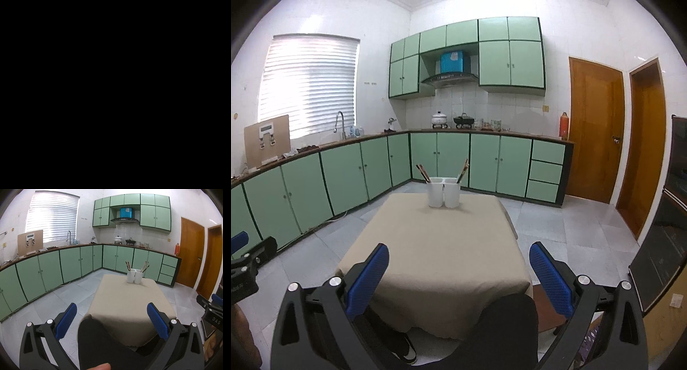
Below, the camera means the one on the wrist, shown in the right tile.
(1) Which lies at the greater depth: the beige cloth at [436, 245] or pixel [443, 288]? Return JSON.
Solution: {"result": "beige cloth at [436, 245]"}
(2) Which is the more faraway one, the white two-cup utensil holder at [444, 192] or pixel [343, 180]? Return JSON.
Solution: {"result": "pixel [343, 180]"}
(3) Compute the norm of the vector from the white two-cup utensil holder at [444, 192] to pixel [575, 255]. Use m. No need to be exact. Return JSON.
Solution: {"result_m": 1.2}
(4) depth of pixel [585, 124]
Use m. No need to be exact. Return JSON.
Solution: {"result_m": 1.8}
